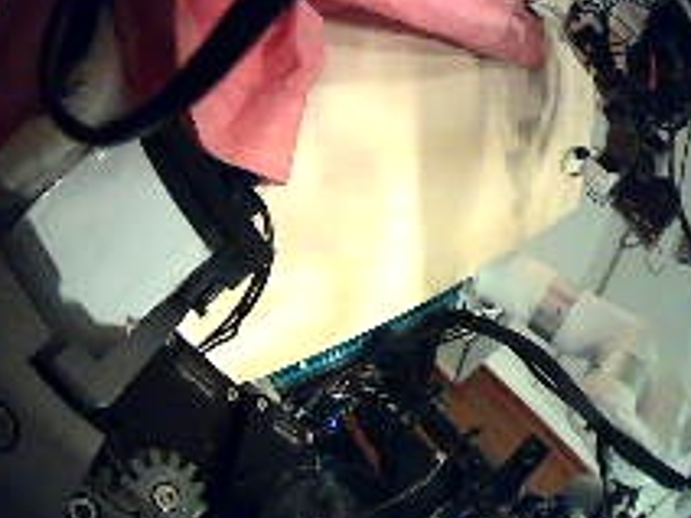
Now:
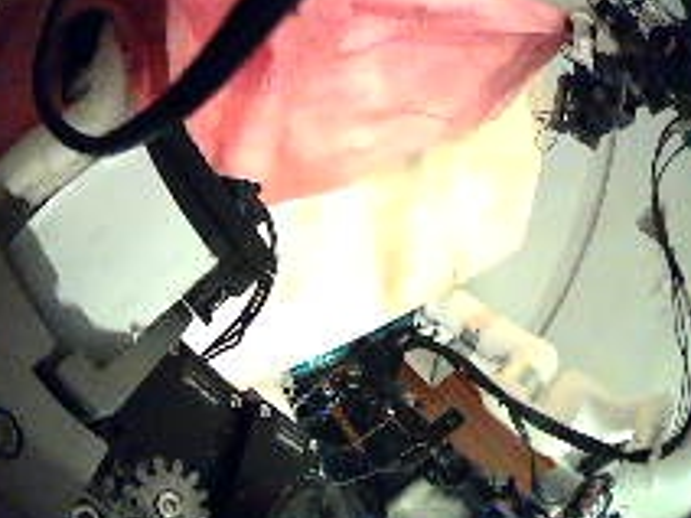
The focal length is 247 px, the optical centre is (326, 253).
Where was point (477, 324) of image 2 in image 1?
[557, 300]
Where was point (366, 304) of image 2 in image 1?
[395, 263]
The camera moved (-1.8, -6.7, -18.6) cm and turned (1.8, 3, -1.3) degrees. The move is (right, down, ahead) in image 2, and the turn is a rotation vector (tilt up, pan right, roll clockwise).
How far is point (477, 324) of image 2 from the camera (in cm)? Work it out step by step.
In image 1: (557, 300)
Lens distortion: too large to triangulate
Depth by eye ≈ 44.4 cm
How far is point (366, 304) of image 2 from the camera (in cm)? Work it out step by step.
In image 1: (395, 263)
Lens distortion: small
Corrected for the turn = (395, 263) rotated by (-1.8, -3, 1.3) degrees = (381, 272)
Parallax in y = 272 - 304 = -32 px
Pixels from centre = 272 - 253 = 19 px
Depth = (focal length · move down - pixels from centre · move ahead) / parallax = (247 · (-6.7) - 19 · (-18.6)) / (-32) = (-1654.9 - (-353.4)) / (-32) = -1301.5 / (-32) = 40.7 cm
